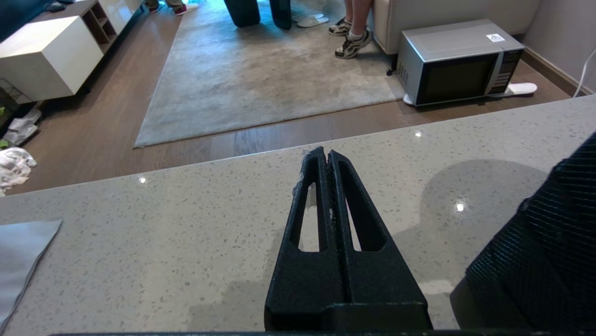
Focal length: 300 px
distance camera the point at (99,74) Around 2455 millimeters.
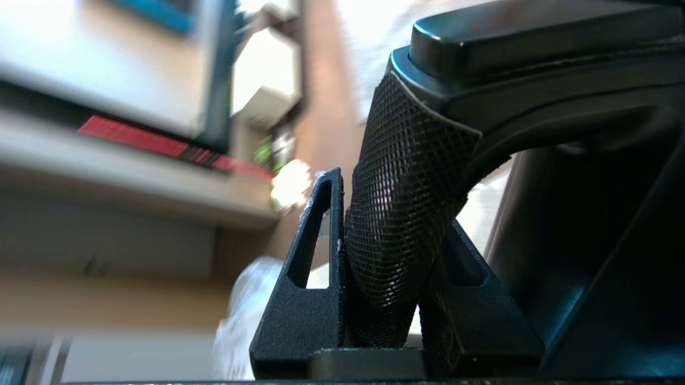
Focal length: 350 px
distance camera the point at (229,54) Around 3023 millimeters.
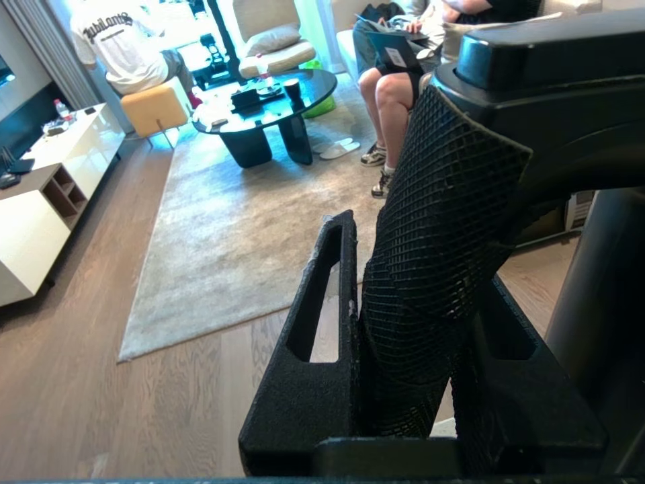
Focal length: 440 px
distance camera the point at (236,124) Around 2615 millimeters.
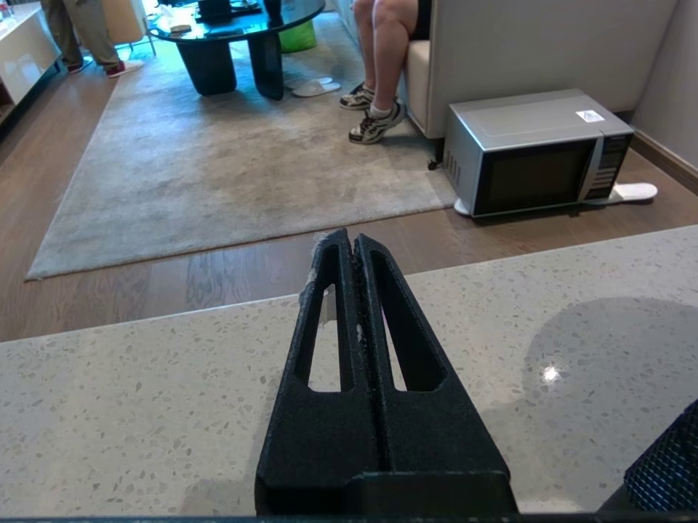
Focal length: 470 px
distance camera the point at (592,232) Around 1608 millimeters.
